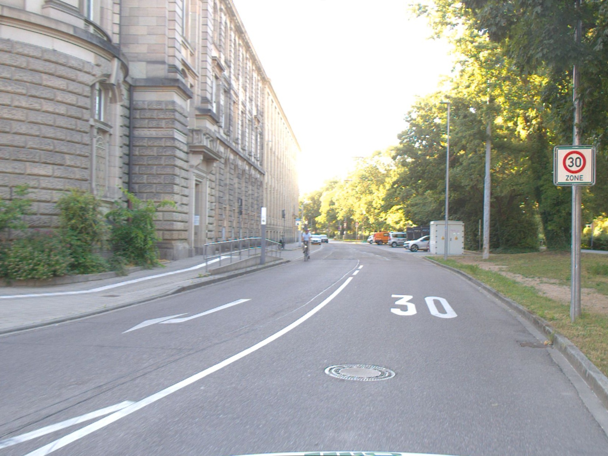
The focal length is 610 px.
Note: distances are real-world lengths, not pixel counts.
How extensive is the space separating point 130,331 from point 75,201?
9.02 m

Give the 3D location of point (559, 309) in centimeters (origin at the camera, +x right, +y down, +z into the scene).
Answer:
(506, 153, 1202)

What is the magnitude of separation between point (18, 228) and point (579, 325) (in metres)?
12.5

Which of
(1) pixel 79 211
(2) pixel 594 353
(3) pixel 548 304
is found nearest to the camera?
(2) pixel 594 353

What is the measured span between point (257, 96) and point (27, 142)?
4011 cm

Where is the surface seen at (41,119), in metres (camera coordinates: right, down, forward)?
(-7.35, -2.88, 17.38)

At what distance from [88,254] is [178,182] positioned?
805 cm

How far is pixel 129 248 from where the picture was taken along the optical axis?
23449 millimetres

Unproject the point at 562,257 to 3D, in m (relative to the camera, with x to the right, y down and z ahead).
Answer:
(13.40, 1.48, 31.48)

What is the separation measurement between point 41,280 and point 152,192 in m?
9.21

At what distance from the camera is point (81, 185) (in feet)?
61.2

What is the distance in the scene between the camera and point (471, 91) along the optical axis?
34057mm

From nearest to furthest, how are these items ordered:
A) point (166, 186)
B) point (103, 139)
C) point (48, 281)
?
point (48, 281), point (103, 139), point (166, 186)

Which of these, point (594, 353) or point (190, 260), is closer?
point (594, 353)

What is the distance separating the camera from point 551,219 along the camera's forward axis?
35.5 metres

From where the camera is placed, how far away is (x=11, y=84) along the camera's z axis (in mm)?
16749

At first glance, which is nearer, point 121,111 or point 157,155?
point 121,111

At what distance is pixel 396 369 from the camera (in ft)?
23.1

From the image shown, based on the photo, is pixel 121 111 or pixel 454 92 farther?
pixel 454 92

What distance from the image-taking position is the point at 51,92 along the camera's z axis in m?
17.6

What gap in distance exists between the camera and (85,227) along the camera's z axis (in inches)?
679

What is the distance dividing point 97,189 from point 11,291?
6.24 meters

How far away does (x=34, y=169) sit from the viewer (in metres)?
17.2
